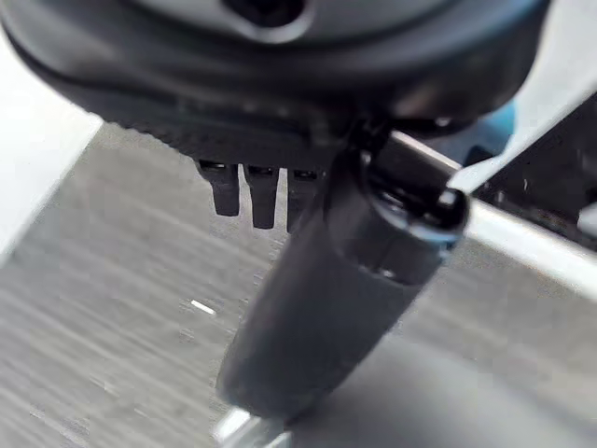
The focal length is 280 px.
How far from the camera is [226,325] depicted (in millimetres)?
605

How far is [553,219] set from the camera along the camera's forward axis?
48.9cm

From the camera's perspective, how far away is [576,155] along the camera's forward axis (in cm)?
34.9

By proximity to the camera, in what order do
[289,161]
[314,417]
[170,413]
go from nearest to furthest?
[289,161] < [314,417] < [170,413]

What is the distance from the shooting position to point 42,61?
0.149ft

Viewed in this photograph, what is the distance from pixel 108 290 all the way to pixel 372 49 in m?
0.723

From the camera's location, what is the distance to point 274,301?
7.3 centimetres

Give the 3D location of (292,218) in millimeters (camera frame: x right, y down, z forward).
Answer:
(-8, -7, 121)

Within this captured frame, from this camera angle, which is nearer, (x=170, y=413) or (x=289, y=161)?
(x=289, y=161)

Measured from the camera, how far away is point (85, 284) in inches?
23.55

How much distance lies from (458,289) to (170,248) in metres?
0.643

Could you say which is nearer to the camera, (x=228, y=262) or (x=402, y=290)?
(x=402, y=290)

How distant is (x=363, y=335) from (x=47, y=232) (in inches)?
32.28

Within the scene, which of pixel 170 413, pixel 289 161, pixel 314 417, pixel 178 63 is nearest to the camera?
pixel 178 63

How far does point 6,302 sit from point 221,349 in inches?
18.08

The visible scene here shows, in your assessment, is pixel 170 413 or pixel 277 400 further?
pixel 170 413

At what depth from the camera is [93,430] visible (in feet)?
1.764

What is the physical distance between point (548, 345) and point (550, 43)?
60.3 cm

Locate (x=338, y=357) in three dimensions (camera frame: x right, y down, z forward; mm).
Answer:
(7, 31, 71)

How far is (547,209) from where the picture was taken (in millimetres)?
472

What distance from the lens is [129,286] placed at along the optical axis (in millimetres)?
602

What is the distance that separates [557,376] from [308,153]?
31.20 inches

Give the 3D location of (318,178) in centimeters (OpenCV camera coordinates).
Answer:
(0.2, -1.6, 8.1)
